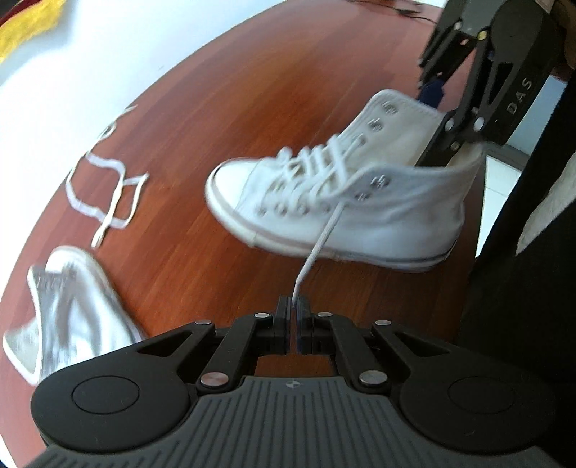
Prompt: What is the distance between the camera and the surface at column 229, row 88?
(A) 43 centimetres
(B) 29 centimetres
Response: A

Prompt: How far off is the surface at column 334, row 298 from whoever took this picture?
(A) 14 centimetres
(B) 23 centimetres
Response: B

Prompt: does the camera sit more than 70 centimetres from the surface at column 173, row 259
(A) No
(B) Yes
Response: A

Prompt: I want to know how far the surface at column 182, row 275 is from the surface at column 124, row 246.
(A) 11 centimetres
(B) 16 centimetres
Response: A

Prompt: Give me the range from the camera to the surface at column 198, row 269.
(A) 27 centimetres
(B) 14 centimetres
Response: A

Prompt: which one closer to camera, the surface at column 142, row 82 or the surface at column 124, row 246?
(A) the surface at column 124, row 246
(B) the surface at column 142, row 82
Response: A

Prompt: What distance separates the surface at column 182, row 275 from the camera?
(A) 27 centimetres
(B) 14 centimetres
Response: A

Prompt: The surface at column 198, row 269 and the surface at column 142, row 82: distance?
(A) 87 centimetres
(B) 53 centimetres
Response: B

